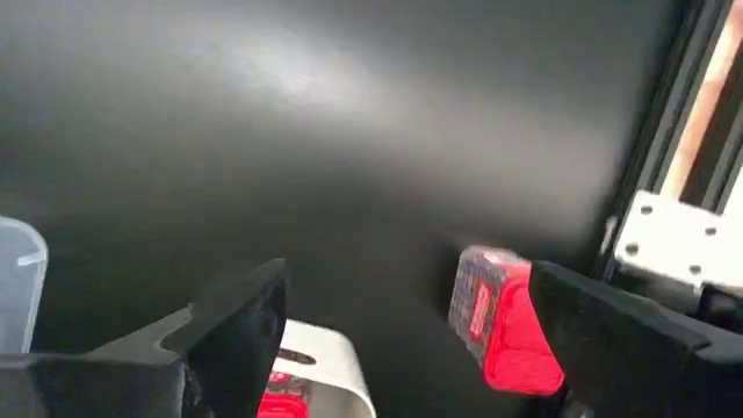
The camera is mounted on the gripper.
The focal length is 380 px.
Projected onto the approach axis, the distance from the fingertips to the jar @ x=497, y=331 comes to 3.0 inches.
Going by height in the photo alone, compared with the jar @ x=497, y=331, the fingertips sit higher.
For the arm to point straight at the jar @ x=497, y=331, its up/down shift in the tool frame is 3.2 inches down.
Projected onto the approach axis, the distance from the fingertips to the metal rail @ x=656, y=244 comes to 6.2 inches.
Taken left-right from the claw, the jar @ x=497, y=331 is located 2.1 inches right.
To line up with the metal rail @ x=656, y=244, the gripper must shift right.
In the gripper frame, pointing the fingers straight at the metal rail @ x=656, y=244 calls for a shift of 7.7 inches right and 2.6 inches down.
